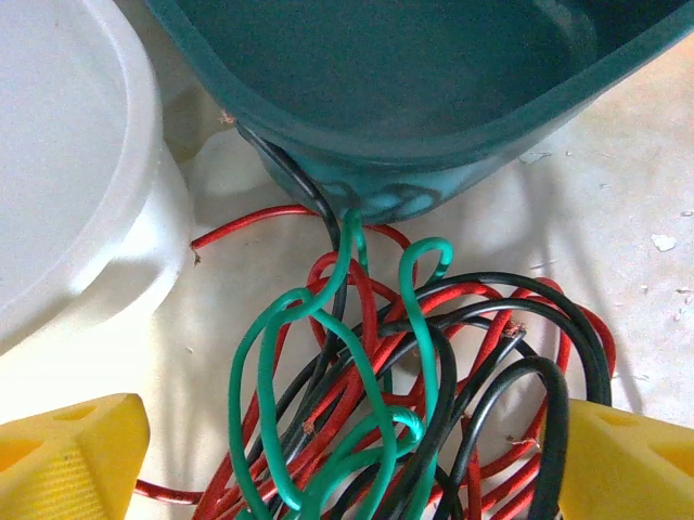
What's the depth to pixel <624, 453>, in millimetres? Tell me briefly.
Pixel <624, 453> lies at roughly 68 millimeters from the camera.

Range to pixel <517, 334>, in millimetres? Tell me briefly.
Pixel <517, 334> sits 118 millimeters from the camera.

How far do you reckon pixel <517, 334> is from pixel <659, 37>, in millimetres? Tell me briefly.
Measured point to point, pixel <517, 334> and pixel <659, 37> are 77 millimeters apart.

